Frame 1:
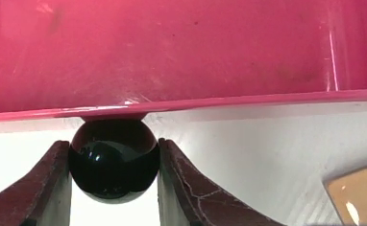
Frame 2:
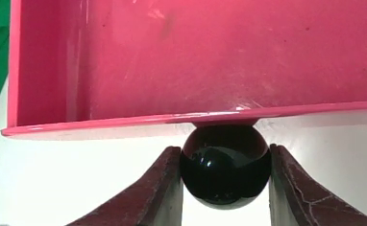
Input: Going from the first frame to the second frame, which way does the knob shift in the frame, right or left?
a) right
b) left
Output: a
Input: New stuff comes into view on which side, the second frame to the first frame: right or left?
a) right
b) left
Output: a
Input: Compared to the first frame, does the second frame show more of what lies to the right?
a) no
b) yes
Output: a
